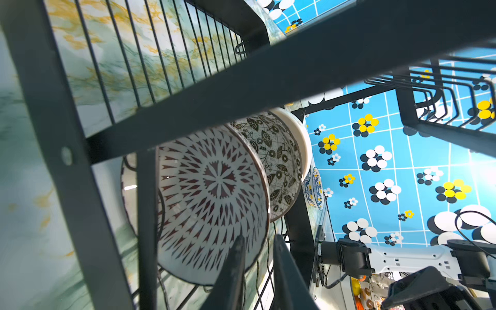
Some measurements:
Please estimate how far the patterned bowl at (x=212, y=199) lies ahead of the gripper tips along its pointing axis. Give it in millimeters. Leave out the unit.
54
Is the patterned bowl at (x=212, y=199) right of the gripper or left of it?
left
